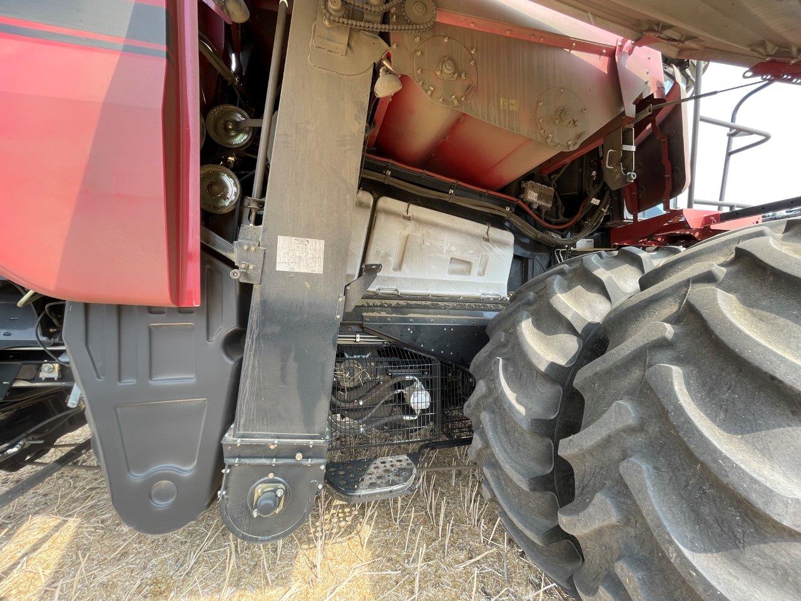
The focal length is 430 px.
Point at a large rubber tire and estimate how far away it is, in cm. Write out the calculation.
Position in the image: (541, 395)
Opposite edges: (512, 537), (575, 258)
Apparent size = √((575 − 512)² + (537 − 258)²) = 286 px
Real size ≈ 160.0 cm
Distance = focal length × real size / apparent size = 430 × 160.0 / 286 = 240.6 cm
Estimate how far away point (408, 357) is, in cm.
338.4
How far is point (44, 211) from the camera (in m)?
2.011
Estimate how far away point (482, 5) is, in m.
2.464
